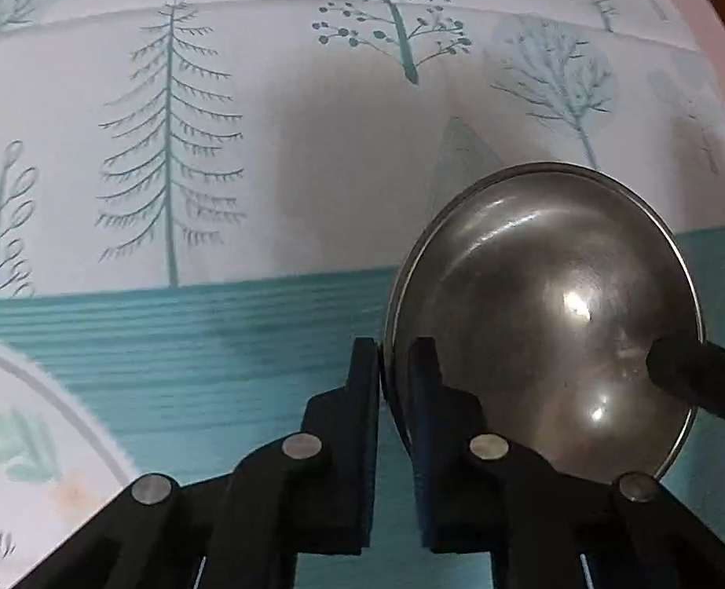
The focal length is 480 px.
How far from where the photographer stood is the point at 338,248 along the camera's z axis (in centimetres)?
19.1

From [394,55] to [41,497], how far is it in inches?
9.92

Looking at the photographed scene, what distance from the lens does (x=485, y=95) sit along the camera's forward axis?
0.731 feet

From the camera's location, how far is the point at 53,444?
150 millimetres

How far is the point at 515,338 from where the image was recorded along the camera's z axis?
0.158 metres

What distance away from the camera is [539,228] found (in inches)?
6.18

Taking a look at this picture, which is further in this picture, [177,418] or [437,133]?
[437,133]

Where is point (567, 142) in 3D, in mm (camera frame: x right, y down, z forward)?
(108, -78, 228)

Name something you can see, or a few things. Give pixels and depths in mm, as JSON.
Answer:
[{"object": "tabletop", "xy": [231, 77], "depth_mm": 195}]

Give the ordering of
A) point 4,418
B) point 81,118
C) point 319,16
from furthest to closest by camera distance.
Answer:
point 319,16, point 81,118, point 4,418

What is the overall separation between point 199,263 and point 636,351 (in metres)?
0.164

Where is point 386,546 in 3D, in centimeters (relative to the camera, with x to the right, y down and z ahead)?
(0.8, 9.8, 17.0)

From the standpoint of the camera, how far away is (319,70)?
206mm

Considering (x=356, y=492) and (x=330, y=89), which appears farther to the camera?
(x=330, y=89)

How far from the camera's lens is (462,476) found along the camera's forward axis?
0.255 feet

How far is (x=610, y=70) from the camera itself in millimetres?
251

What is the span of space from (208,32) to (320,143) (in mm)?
81

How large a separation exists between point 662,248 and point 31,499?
0.254 metres
